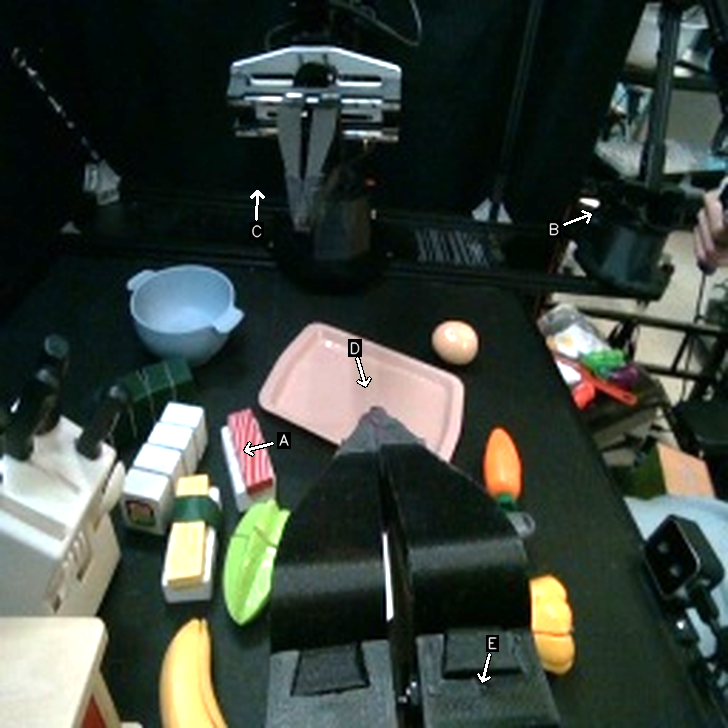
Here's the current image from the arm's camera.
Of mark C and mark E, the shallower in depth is mark E.
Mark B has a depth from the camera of 80 centimetres.
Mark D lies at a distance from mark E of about 44 centimetres.
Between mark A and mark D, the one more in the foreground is mark A.
